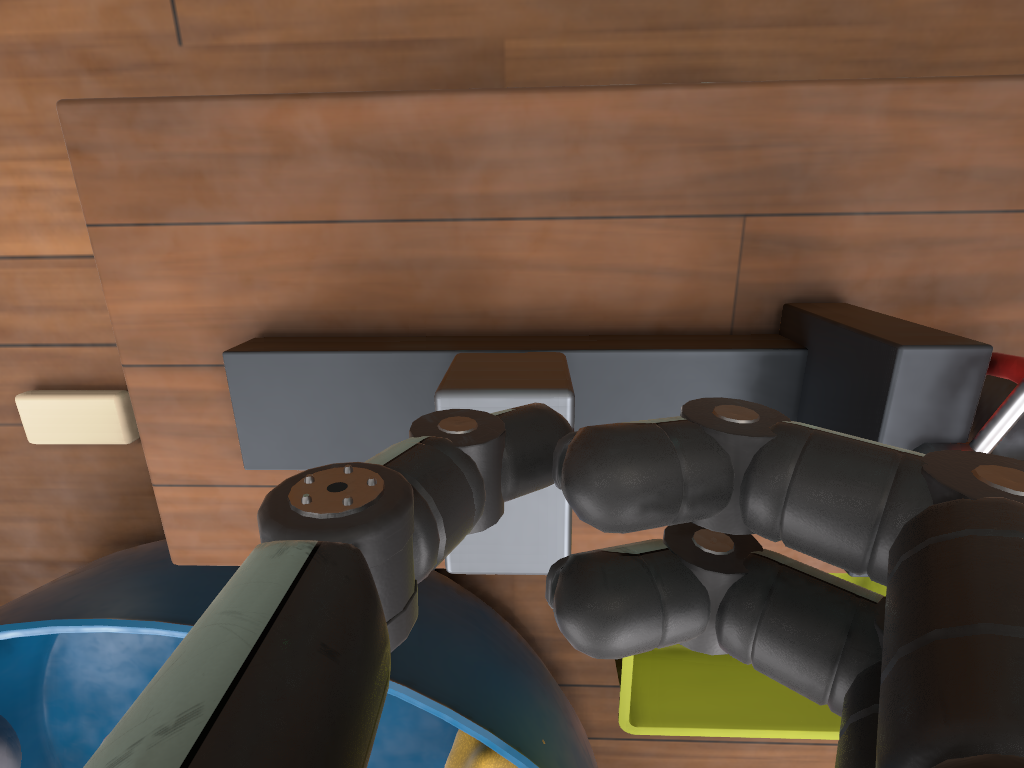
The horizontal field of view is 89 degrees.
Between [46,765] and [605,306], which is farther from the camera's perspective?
[46,765]

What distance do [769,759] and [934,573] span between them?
4.448ft

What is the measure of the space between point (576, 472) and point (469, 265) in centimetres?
42.8

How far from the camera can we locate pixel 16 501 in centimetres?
95.9

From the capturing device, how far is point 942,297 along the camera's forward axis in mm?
493

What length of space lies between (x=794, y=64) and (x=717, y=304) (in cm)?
43.8

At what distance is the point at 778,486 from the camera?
92 mm

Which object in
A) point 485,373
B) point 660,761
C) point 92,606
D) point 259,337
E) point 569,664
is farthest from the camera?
point 660,761

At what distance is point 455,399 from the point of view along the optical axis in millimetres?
330

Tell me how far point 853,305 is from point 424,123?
16.61 inches

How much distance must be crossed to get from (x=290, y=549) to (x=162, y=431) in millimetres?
598

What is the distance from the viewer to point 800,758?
1.08 meters

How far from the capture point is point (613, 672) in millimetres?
1029

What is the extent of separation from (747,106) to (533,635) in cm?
92.6

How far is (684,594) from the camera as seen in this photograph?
0.348ft

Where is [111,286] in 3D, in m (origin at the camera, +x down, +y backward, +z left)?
(-0.097, -0.521, 0.397)

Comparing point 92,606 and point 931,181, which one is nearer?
point 931,181

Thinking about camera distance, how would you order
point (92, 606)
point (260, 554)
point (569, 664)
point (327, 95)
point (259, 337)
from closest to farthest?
point (260, 554) < point (327, 95) < point (259, 337) < point (92, 606) < point (569, 664)

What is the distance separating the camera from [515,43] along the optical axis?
0.70 meters

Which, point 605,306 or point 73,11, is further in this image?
point 73,11

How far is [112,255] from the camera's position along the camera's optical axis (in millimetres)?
511

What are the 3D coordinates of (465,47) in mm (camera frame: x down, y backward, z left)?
(-453, -707, 63)

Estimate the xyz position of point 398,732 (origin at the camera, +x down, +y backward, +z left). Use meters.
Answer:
(0.715, -1.076, 0.233)
